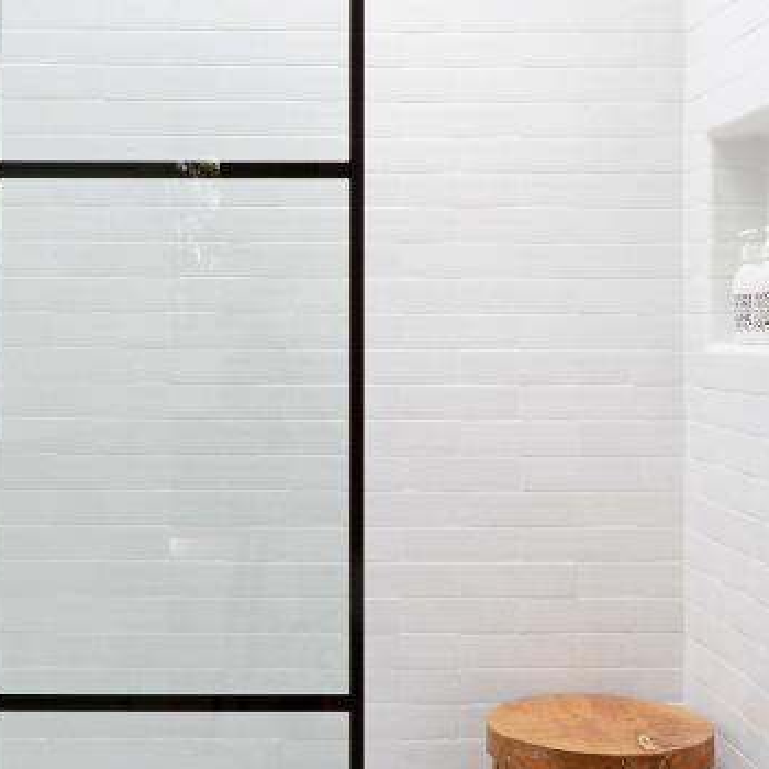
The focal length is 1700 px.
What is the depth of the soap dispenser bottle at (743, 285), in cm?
278.7
